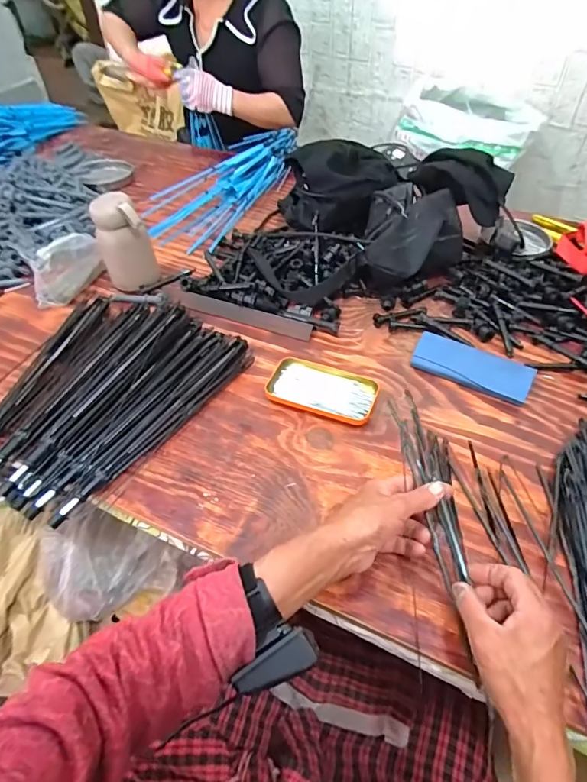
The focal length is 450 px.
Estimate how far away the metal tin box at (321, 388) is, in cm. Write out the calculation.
Edges: (270, 377), (374, 406)
Real size ≈ 14.6 cm
Size in pixels = √((374 − 270)² + (406 − 377)²) = 108 px
Depth = focal length × real size / size in pixels = 450 × 14.6 / 108 = 60.8 cm
